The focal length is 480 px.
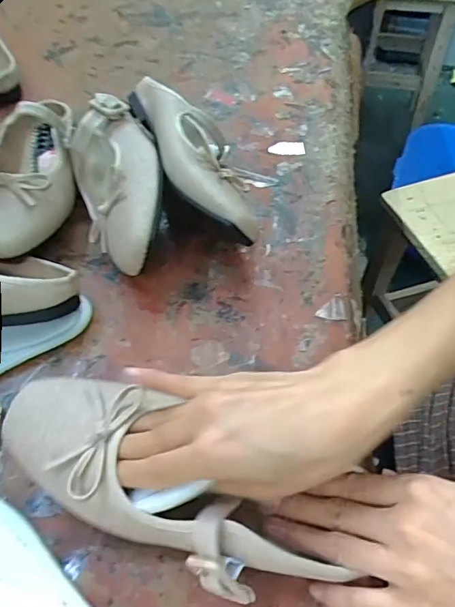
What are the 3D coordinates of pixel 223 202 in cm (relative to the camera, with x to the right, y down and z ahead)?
(-0.3, -7.9, 37.7)

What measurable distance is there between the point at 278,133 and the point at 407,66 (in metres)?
1.705

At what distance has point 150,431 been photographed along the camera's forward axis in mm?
293

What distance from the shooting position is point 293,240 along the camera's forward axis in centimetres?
45.7

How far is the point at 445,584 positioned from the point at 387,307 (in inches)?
31.03

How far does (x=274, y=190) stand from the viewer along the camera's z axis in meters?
0.500

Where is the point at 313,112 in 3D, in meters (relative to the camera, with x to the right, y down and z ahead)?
(0.104, -0.231, 0.581)

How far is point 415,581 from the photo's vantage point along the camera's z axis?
0.234 meters

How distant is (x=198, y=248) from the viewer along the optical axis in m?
0.456

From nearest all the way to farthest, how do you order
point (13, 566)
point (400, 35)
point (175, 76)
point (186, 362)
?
point (13, 566)
point (186, 362)
point (175, 76)
point (400, 35)

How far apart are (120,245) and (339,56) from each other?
1.498 feet

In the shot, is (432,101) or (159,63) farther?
(432,101)

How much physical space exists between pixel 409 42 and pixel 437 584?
201.6 cm

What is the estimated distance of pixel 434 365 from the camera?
26.1cm

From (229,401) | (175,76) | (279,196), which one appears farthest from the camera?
(175,76)

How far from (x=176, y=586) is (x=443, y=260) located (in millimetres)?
588

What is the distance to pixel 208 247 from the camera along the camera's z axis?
455 millimetres

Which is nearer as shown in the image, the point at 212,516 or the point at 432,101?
the point at 212,516

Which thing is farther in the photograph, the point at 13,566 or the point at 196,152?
the point at 196,152

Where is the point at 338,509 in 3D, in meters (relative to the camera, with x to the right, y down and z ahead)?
(0.064, 0.119, 0.280)

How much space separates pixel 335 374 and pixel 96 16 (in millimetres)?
740

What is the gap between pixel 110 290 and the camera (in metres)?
0.423

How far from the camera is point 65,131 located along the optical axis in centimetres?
46.5
